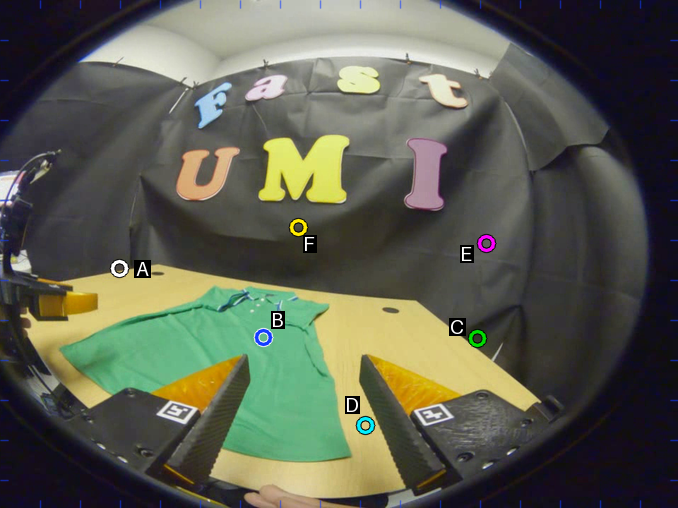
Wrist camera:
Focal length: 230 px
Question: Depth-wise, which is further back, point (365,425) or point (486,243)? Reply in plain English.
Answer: Point (486,243) is more distant.

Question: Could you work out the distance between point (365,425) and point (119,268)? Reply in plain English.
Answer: Looks like 119.6 centimetres.

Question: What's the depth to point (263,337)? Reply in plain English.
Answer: Looks like 38.8 centimetres.

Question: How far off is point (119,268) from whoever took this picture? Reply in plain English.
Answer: Somewhere near 69.3 centimetres.

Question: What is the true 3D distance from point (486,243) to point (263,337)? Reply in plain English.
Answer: Around 80.3 centimetres, point to point.

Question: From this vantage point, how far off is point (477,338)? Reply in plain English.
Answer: It's about 69.5 centimetres away.

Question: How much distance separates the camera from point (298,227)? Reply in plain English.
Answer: Roughly 80.8 centimetres from the viewpoint.

